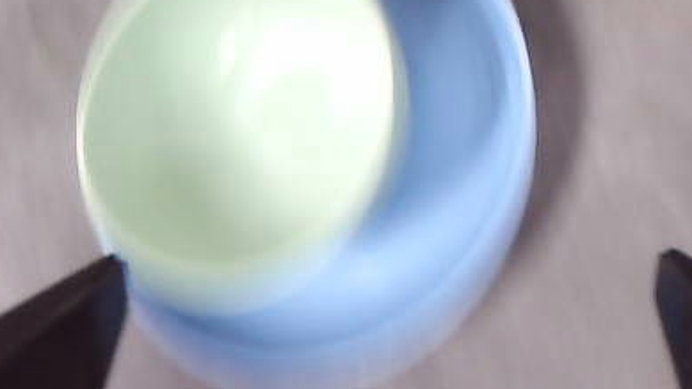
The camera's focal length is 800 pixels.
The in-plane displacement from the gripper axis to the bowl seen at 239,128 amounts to 0.065 m left and 0.067 m down.
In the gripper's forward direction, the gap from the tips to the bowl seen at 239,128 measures 0.204 m.
